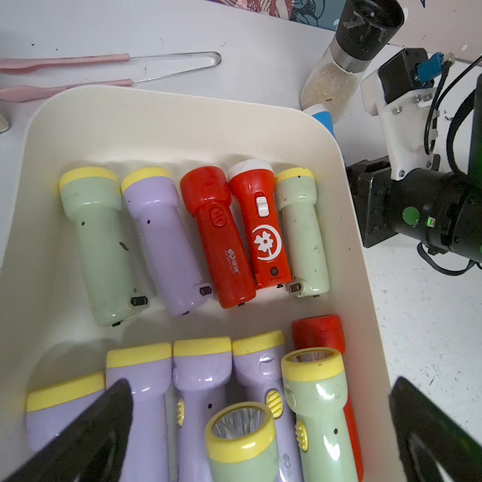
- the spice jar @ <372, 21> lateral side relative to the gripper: right
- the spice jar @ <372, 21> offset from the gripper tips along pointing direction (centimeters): 25.5
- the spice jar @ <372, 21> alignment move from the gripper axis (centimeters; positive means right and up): [10.8, 14.3]
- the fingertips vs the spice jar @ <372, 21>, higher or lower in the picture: lower
